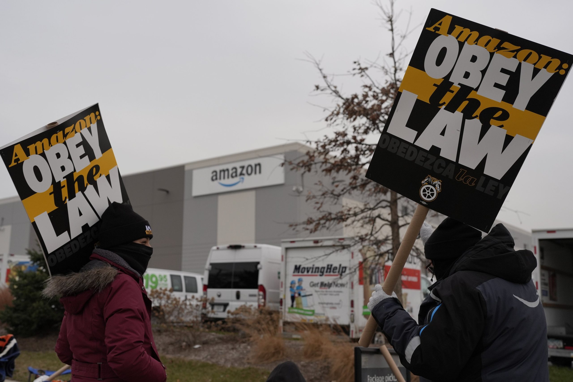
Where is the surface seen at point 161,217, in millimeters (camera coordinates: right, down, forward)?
(-9276, 1965, 38719)

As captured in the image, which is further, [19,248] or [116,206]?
[19,248]

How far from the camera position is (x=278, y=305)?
15242 mm

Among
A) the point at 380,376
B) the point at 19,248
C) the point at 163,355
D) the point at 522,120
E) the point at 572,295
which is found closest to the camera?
the point at 522,120

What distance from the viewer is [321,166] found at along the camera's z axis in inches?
349

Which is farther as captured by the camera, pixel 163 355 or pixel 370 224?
pixel 163 355

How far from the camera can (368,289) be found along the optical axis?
12.9 metres

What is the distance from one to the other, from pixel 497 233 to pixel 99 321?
7.40ft

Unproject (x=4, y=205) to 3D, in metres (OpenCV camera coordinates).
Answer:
(-26.83, 1.35, 49.75)

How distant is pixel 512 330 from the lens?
7.97 feet

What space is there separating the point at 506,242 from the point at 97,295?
7.41ft

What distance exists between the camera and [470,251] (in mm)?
2678

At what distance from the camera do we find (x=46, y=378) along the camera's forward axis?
5.52 meters

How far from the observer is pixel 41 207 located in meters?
3.38

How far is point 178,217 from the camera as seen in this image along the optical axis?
3772 cm

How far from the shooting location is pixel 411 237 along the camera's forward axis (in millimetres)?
2883

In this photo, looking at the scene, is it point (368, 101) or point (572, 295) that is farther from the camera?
point (572, 295)

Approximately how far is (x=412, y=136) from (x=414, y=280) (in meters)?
12.3

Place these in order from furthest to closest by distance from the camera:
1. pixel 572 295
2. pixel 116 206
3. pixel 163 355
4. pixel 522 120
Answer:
1. pixel 572 295
2. pixel 163 355
3. pixel 116 206
4. pixel 522 120

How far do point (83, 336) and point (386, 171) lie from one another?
202cm

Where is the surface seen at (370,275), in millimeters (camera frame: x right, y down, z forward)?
(1576, 1572, 9750)

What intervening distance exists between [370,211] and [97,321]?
6.51 metres

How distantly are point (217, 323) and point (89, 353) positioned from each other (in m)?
9.59
